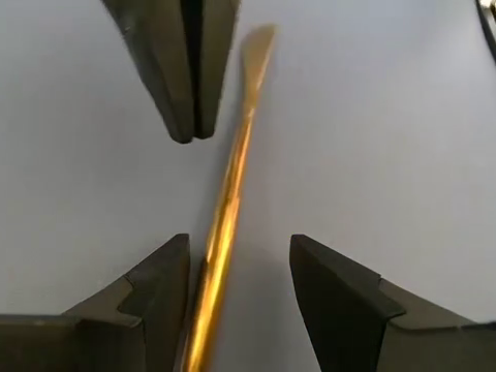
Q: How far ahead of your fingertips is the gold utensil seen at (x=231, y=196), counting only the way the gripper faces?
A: 1.5cm
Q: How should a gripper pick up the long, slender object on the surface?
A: Grip across its narrow shaft
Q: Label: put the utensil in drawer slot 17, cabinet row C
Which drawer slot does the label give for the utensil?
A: Slot 17
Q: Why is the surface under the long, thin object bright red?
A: The surface isn't red; it is a plain grey.
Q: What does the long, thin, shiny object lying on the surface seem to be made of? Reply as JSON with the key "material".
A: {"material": "metal"}
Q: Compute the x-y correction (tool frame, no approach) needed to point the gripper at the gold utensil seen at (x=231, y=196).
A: left: 0.1cm; up: 1.2cm
